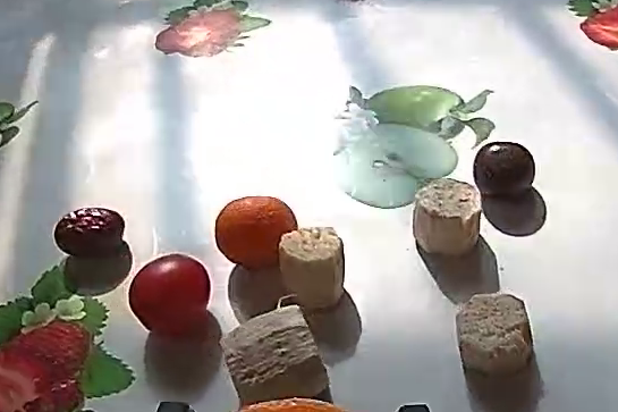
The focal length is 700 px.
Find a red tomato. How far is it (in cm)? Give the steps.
Location: (168, 294)
Endpoints: (128, 295), (209, 295)
Span in pixels = 209 − 128 = 81 px
Actual span ≈ 3.0 cm
Depth = focal length × actual span / span in pixels = 700 × 3.0 / 81 = 25.9 cm
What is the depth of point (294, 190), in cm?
31.1
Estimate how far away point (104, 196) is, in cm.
33.0
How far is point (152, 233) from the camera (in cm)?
30.8
